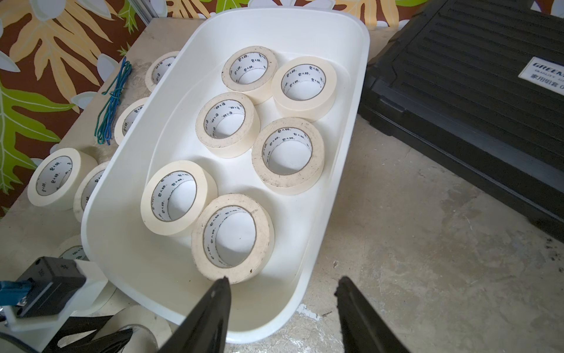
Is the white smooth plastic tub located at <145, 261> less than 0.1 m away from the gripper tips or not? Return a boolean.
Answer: false
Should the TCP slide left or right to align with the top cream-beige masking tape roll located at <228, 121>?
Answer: The answer is left.
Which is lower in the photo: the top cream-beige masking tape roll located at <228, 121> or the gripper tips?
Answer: In the photo, the gripper tips appear lower than the top cream-beige masking tape roll located at <228, 121>.
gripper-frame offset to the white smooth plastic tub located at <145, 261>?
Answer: You'd move 19.7 cm to the left, 14.4 cm down and 14.1 cm forward.
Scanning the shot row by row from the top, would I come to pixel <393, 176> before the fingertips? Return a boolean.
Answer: True.
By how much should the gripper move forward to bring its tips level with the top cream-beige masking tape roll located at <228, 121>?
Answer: Approx. 34.2 cm.
